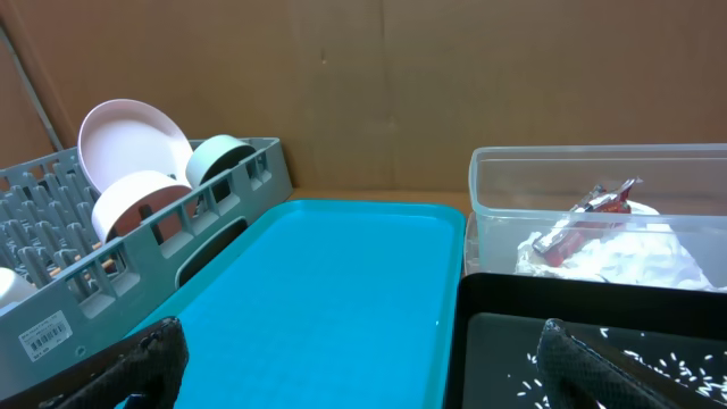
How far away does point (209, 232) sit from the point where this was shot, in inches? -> 19 in
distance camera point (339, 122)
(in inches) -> 25 in
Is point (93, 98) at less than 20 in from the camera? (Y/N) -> N
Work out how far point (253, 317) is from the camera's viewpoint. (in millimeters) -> 383 mm
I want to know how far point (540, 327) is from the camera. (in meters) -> 0.33 m
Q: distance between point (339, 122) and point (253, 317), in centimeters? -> 37 cm
